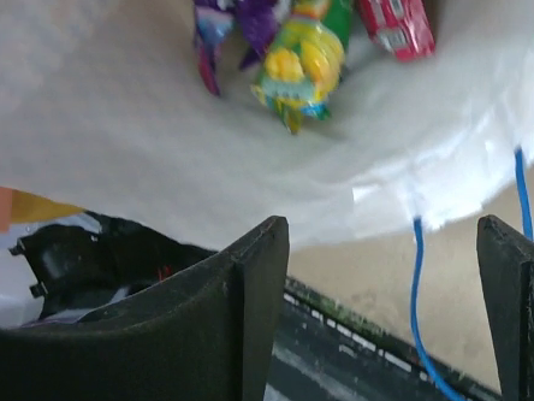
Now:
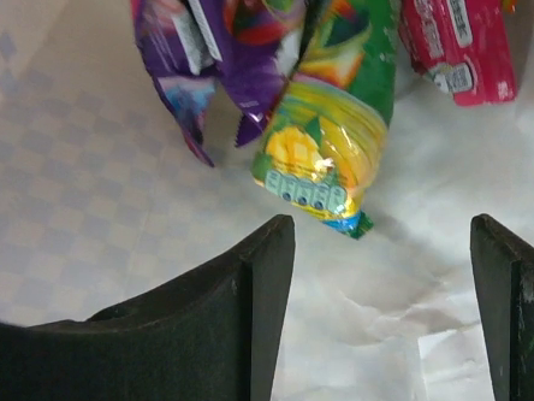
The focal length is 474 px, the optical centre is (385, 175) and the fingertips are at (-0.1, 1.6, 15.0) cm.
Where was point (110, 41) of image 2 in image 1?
[158, 16]
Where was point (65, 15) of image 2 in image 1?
out of view
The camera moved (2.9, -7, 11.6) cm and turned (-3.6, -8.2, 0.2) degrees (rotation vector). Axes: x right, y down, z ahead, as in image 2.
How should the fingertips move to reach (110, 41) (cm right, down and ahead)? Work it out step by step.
In image 1: (158, 16)
Lens distortion: small
Without the rotation = (158, 16) rotated by (3.6, 8.2, -0.2) degrees = (232, -7)
Parallax in x = 232 − 110 = 122 px
Pixels from centre = 232 − 385 = -153 px
Depth = (focal length × move right − pixels from centre × move ahead) ÷ parallax = (474 × 2.9 − (-153) × 11.6) ÷ 122 = (1374.6 − (-1774.8)) ÷ 122 = 3149.4 ÷ 122 = 25.8 cm
Right of the camera ≈ -15.3 cm
Down from the camera ≈ -7.3 cm
Offset = (right, down, depth) − fingertips = (-15.3, -7.3, 25.8) − (-0.1, 1.6, 15.0) = (-15.2, -8.9, 10.8) cm
Between the fingers? no
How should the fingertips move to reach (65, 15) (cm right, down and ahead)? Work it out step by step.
In image 1: out of view, so can't triangulate
Estimated depth ≈ 24.9 cm
Right of the camera ≈ -17.1 cm
Down from the camera ≈ -8.5 cm
Offset = (right, down, depth) − fingertips = (-17.1, -8.5, 24.9) − (-0.1, 1.6, 15.0) = (-17.0, -10.1, 9.9) cm
Between the fingers? no
